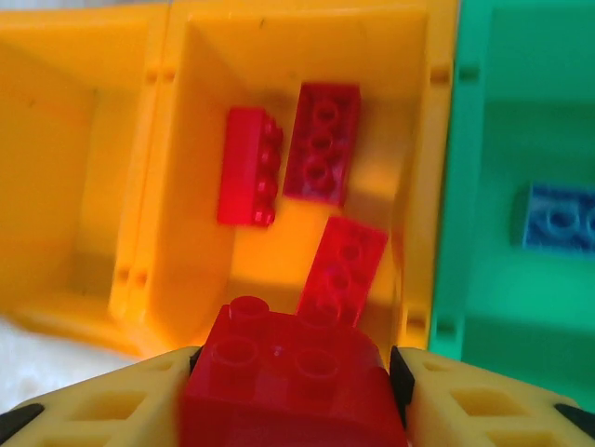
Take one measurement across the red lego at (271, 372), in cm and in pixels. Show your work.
True size ~ 4.2 cm
Endpoints: (193, 372), (385, 372)
Size in the image = 385 - 193 = 192 px
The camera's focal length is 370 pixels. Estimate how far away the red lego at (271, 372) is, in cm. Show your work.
Depth = focal length * true size / size in the image = 370 * 4.2 / 192 = 8.1 cm
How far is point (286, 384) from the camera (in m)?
0.073
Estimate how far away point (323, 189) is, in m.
0.195
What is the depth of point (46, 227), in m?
0.227
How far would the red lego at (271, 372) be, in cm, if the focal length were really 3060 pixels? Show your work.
Depth = focal length * true size / size in the image = 3060 * 4.2 / 192 = 66.9 cm
